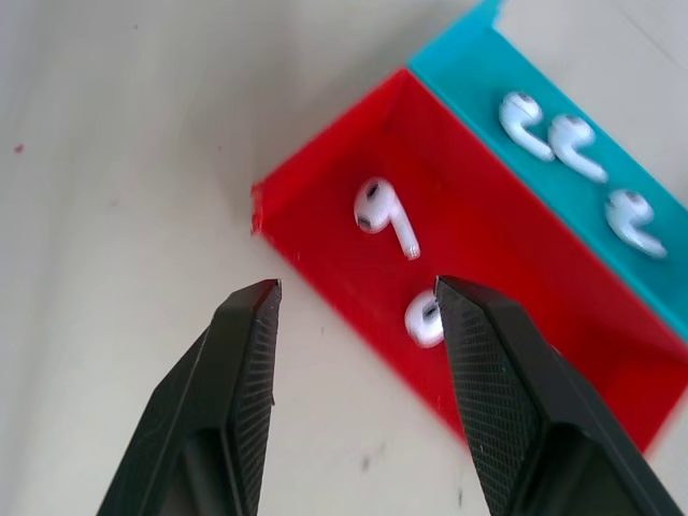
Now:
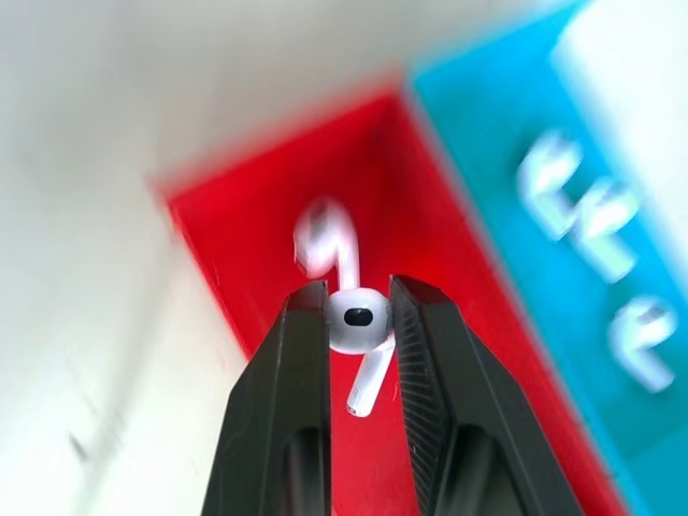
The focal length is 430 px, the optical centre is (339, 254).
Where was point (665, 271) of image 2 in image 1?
[630, 165]
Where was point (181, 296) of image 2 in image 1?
hidden
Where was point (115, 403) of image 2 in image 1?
hidden
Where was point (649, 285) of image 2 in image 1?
[622, 179]
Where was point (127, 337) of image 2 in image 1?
hidden
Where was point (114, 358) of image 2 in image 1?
hidden
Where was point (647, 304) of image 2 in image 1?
[626, 194]
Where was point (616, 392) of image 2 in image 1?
[628, 269]
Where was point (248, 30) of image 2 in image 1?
[252, 58]
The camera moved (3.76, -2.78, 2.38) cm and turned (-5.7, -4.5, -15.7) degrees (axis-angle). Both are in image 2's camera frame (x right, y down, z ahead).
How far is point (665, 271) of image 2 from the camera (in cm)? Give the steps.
In image 1: (630, 165)
Lens distortion: small
Without the rotation = (630, 165) rotated by (5.7, 4.5, 15.7) degrees = (708, 207)
Parallax in y = 207 − 271 = -64 px
Pixels from centre = 207 − 254 = -47 px
Depth = (focal length × move down − pixels from centre × move ahead) / parallax = (430 × (-2.78) − (-47) × 2.38) / (-64) = (-1195.4 − (-111.86)) / (-64) = -1083.54 / (-64) = 16.9 cm
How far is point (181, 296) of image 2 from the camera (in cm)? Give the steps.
In image 1: hidden, so can't triangulate
Depth ≈ 15.1 cm
